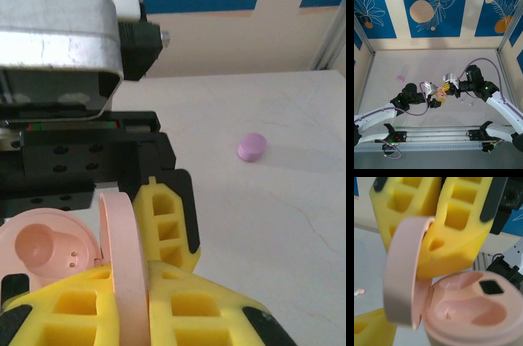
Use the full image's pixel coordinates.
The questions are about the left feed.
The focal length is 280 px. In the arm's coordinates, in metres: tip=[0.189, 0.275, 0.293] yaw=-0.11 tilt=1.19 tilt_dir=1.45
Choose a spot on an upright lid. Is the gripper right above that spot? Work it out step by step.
Upright lid: pixel (119, 245)
Going straight down, the gripper lands at: (135, 274)
Gap right in the picture: about -0.005 m
Gap up in the picture: about -0.002 m
Picture right, in the arm's axes = (cos(yaw), sin(yaw)) = (cos(-0.11), sin(-0.11)) = (0.994, -0.110)
Picture up, in the arm's axes = (-sin(yaw), cos(yaw)) = (0.110, 0.994)
Move = gap right * picture right + gap up * picture up = -0.005 * (0.994, -0.110) + (-0.002) * (0.110, 0.994) = (-0.005, -0.001) m
Target = tip + move = (0.189, 0.275) + (-0.005, -0.001) = (0.184, 0.274) m
Distance to move = sqrt((-0.005)^2 + (-0.001)^2) = 0.005 m
Lined up (within 0.02 m)? 0.005 < 0.02, so yes
